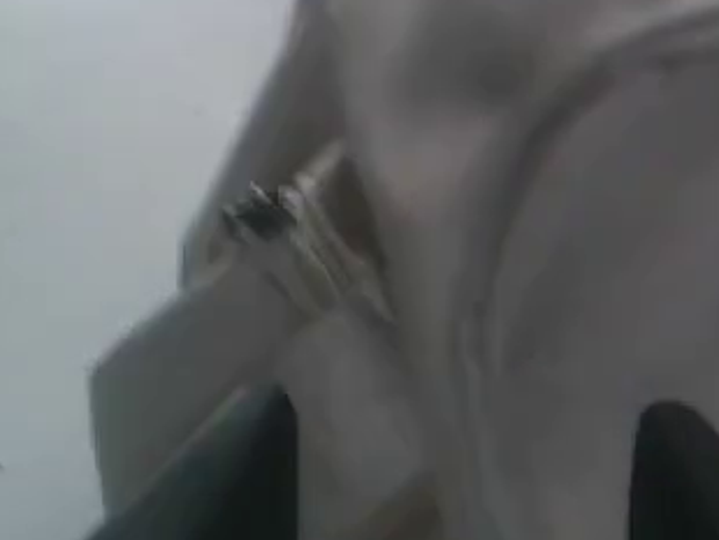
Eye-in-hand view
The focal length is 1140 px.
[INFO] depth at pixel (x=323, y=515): 226mm
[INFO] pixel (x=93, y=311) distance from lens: 383mm
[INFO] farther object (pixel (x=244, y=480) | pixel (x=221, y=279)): pixel (x=221, y=279)
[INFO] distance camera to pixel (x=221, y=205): 247mm
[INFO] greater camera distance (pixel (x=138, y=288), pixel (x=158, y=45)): pixel (x=158, y=45)
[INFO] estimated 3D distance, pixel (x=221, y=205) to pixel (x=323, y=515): 68mm
